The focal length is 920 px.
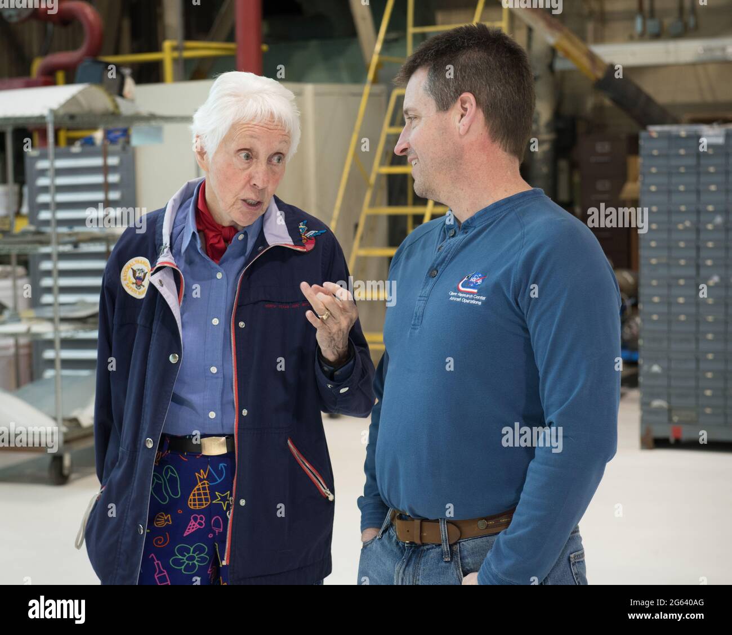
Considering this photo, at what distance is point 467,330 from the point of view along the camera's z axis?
165 centimetres

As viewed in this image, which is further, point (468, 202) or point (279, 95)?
point (279, 95)

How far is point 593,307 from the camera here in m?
1.53

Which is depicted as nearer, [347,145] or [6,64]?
[347,145]

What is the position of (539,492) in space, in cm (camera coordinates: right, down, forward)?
(29, 29, 155)

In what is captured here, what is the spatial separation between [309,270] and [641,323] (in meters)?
4.73

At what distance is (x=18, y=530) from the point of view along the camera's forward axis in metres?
4.95

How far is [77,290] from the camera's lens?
22.1 feet

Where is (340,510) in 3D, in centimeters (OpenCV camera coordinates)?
(-14, 109, 522)

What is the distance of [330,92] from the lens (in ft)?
27.9

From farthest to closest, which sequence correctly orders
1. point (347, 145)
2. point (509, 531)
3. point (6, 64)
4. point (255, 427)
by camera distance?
point (6, 64) → point (347, 145) → point (255, 427) → point (509, 531)

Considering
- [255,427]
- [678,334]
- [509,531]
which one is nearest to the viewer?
[509,531]

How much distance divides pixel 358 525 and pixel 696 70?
8.40 metres

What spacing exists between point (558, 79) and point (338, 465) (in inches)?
286

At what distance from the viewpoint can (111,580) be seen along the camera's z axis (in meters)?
2.06

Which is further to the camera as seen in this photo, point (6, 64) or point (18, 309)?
point (6, 64)

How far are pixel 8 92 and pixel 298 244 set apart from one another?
455 centimetres

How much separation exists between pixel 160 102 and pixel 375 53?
1994mm

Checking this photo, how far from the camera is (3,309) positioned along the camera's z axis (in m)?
6.84

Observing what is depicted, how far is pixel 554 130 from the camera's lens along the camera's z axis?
36.6 ft

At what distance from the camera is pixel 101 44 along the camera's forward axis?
9180mm

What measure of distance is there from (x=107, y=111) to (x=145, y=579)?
4.59 meters

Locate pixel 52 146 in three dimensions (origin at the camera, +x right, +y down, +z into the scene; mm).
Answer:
(-1853, -1011, 5461)
